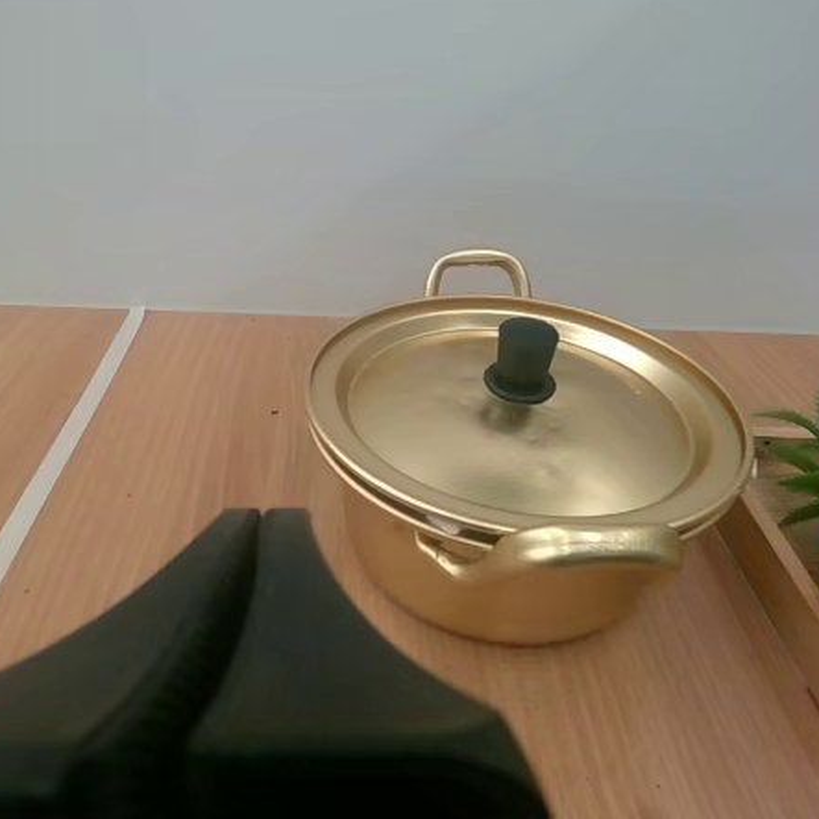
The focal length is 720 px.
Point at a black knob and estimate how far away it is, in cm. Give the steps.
Pixel: (520, 357)
Opposite edges: (517, 404), (526, 319)
Span in the image = sqrt((526 - 517)**2 + (404 - 319)**2) = 85 px
Physical span ~ 3.3 cm
Depth = focal length * physical span / span in the image = 720 * 3.3 / 85 = 28.0 cm
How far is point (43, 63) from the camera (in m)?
0.41
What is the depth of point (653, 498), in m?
0.24
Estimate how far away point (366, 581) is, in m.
0.30
